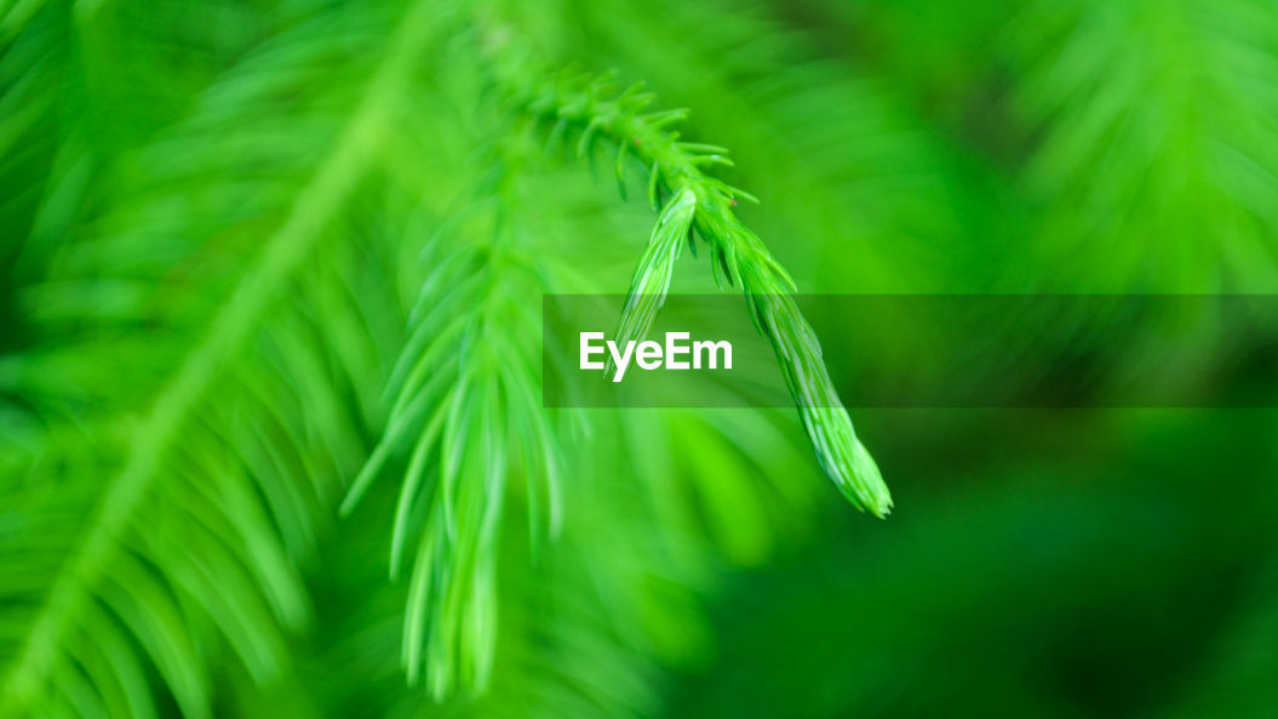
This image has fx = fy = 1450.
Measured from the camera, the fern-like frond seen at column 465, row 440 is 198 mm away.
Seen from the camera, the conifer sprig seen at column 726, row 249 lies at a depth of 179 mm.
